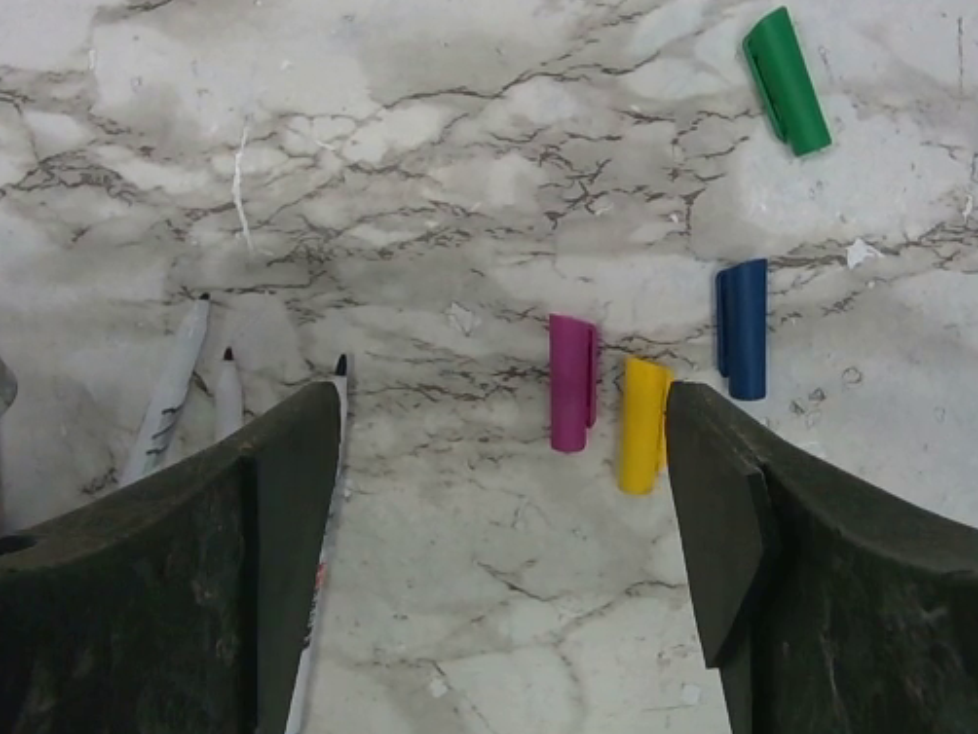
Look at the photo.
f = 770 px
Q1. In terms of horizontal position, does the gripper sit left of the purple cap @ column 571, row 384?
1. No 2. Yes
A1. 2

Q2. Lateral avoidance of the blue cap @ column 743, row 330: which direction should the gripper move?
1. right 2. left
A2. 2

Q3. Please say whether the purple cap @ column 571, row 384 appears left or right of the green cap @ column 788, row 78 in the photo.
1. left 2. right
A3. 1

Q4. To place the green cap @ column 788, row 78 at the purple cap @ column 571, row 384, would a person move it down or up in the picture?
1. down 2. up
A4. 1

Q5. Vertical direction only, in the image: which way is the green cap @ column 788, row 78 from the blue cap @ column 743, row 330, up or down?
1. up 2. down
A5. 1

